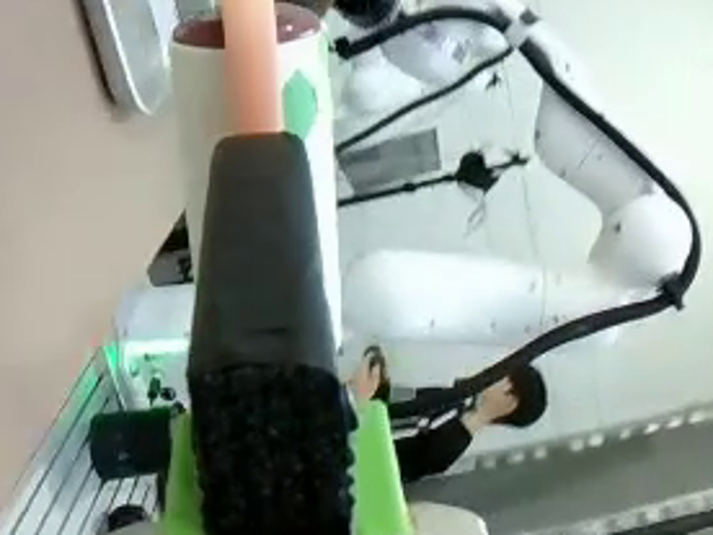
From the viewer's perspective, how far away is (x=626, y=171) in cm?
117.0

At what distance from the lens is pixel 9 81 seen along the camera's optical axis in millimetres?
626

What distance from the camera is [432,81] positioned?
1.238 meters

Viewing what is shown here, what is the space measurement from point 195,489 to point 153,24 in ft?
3.396

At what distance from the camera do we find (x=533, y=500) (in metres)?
4.650

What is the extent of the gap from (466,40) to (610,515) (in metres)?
3.689

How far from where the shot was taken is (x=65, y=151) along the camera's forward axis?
715mm

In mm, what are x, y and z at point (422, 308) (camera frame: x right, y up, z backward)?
(80, -50, -1120)

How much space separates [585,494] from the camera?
460.0cm

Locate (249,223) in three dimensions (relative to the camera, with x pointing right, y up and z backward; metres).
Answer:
(-0.016, 0.006, -0.138)

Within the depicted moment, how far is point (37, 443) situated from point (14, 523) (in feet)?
0.869

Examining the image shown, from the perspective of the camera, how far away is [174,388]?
3.801 ft

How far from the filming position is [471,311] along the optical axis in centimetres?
113.9

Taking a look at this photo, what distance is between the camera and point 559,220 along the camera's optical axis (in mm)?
4340

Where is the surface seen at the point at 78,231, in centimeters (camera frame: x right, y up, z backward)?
(-22.0, 2.8, -71.8)
